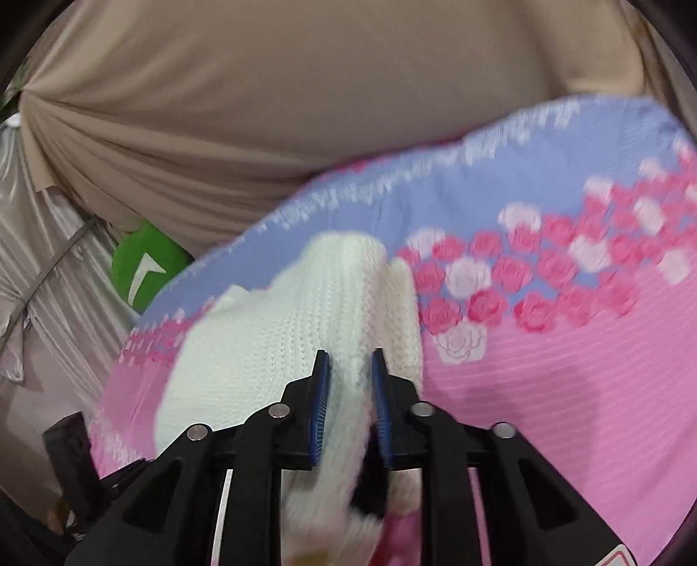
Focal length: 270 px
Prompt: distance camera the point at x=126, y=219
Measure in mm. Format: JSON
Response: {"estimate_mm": 656}

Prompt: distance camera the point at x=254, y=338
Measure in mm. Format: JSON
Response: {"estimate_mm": 180}

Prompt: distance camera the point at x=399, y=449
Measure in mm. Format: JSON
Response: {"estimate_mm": 65}

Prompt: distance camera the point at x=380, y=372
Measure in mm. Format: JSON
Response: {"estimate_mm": 101}

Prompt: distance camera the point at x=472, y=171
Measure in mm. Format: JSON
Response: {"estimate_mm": 260}

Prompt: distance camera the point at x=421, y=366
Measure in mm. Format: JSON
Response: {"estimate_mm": 164}

